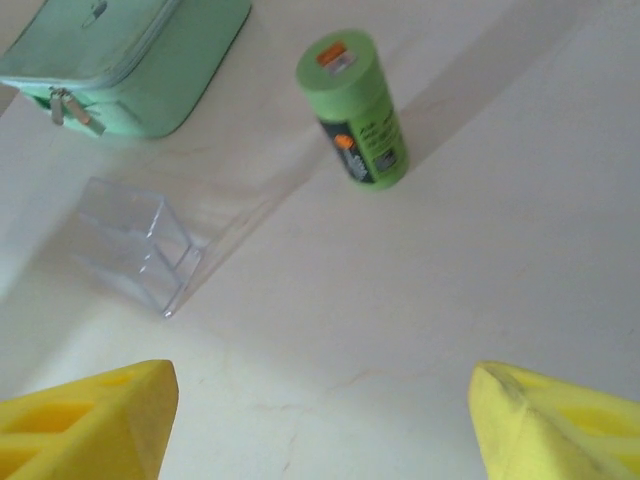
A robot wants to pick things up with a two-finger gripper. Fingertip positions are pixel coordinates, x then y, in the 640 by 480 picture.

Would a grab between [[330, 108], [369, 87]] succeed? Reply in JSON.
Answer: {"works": false, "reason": "too_narrow"}

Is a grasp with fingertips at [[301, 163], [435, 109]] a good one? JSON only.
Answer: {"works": false, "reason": "slips"}

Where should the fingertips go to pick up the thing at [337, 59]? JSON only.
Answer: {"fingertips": [[299, 122], [402, 72]]}

